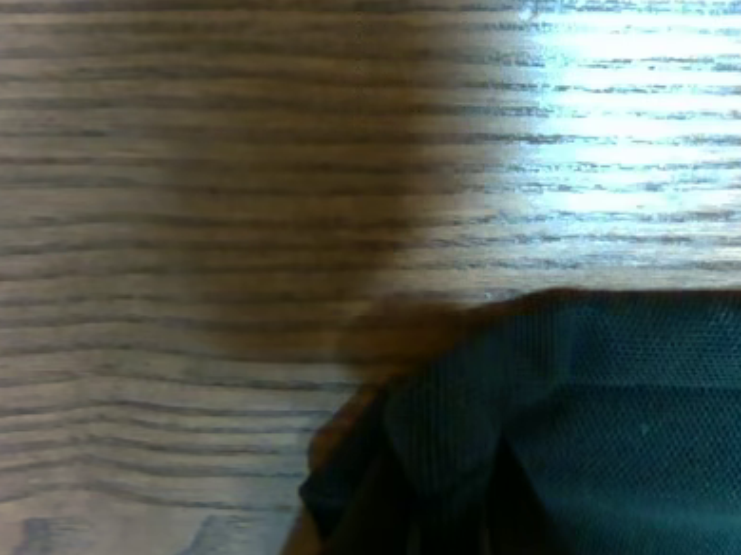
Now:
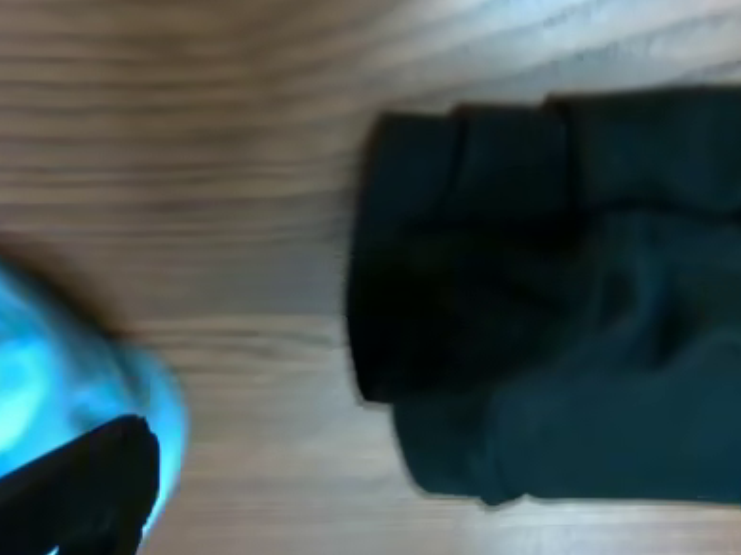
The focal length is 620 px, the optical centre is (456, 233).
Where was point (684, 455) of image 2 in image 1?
out of view
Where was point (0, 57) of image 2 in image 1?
out of view
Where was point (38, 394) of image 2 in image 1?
out of view
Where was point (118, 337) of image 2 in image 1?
out of view
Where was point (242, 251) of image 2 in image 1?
out of view
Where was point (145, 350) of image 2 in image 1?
out of view
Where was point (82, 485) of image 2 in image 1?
on the gripper
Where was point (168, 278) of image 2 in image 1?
out of view
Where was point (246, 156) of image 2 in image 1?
out of view
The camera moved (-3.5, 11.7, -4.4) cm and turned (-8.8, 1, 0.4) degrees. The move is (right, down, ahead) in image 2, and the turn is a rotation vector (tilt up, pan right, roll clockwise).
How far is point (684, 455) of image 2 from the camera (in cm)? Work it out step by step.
In image 1: out of view, so can't triangulate
Estimated depth: about 22.0 cm
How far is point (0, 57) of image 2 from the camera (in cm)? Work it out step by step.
In image 1: out of view, so can't triangulate
Estimated depth: about 16.6 cm
